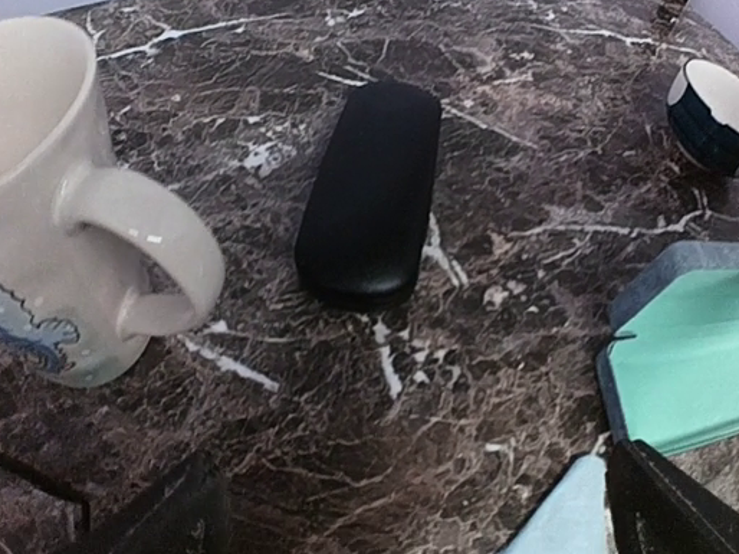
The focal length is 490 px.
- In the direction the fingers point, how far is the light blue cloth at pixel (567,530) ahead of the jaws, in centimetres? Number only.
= 5.1
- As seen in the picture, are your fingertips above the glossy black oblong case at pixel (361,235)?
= No
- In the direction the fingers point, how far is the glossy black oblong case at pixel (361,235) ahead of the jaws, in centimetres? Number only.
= 14.4
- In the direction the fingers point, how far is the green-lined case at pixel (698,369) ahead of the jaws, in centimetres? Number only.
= 13.3
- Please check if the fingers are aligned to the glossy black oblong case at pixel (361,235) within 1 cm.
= No
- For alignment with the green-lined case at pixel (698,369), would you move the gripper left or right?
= right
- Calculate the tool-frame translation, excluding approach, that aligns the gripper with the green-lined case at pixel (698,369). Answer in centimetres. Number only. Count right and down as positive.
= 17.1, 10.0
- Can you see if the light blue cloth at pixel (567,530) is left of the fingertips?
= No
